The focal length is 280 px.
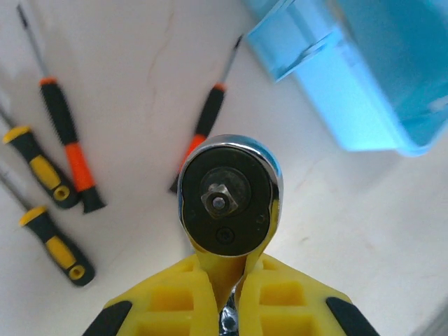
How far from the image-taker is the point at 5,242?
0.591ft

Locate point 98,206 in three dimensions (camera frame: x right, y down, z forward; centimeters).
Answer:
(-8.8, 2.7, 19.0)

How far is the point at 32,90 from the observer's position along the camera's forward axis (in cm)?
18.6

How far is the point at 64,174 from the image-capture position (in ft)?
0.609

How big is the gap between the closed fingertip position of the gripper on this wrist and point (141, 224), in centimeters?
13.2

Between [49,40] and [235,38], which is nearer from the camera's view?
[49,40]

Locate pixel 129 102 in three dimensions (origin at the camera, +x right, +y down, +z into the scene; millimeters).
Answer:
(-71, -49, 207)

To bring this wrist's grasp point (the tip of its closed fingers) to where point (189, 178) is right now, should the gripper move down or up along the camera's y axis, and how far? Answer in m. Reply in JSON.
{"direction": "up", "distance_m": 0.032}

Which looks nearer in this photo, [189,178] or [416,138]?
[189,178]

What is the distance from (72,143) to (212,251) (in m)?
0.155

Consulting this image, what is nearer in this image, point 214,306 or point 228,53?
point 214,306

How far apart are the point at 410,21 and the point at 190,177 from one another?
0.320m

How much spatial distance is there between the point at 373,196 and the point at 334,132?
0.084 metres

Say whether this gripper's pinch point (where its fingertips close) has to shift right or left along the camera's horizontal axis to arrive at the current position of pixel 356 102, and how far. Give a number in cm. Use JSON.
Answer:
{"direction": "right", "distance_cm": 9.9}

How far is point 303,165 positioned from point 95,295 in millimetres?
200

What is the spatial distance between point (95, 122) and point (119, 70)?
44mm

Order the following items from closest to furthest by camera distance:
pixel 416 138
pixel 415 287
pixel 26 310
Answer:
pixel 26 310 → pixel 416 138 → pixel 415 287

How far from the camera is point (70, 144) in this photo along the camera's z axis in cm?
18.5

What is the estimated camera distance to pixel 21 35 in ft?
0.607

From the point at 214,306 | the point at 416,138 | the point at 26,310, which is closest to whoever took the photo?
the point at 214,306

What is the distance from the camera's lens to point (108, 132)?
0.202 m

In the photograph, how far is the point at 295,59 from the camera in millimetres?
221

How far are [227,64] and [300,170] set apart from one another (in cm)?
11.5

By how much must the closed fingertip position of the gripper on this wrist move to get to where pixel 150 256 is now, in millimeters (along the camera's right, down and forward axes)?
(-58, 33, 117)

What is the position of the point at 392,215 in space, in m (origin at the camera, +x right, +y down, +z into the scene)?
(0.181, 0.051, 0.293)

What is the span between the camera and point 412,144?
0.204 metres

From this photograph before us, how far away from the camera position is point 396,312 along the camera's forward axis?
0.964 ft
